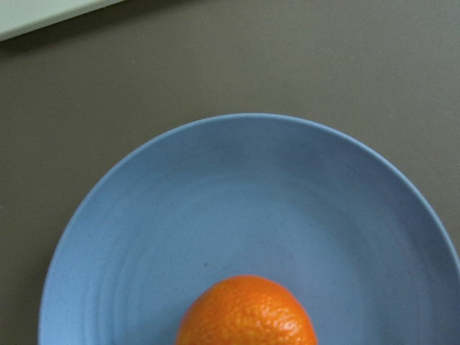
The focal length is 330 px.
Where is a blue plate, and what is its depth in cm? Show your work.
Position in the image: (278, 198)
Opposite edges: (66, 229), (444, 229)
Apparent size = 444 − 66 = 378 px
Physical size ≈ 20.8 cm
Distance = focal length × physical size ÷ apparent size = 330 × 20.8 ÷ 378 = 18.2 cm
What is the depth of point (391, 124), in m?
0.212
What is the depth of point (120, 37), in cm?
22.7
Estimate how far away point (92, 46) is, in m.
0.227
